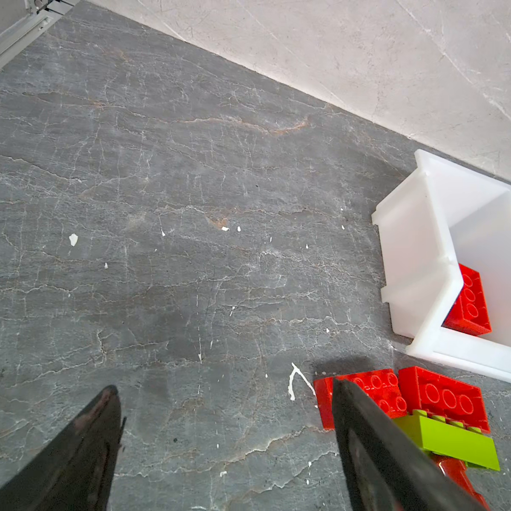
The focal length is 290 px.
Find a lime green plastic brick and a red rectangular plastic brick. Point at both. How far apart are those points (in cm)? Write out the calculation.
Lime green plastic brick: pixel (442, 439), depth ≈ 20.4 cm
Red rectangular plastic brick: pixel (448, 398), depth ≈ 23.3 cm
Gap in the image plane ≈ 2.9 cm
Depth gap = 23.3 − 20.4 = 2.9 cm
Straight-line distance = √(gap in the image plane² + depth gap²) = √(2.9² + 2.9²) = 4.1 cm
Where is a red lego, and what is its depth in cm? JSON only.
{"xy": [468, 318], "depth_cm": 27.6}
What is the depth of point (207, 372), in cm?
21.2
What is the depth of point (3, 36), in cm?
38.3
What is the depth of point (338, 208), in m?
0.332
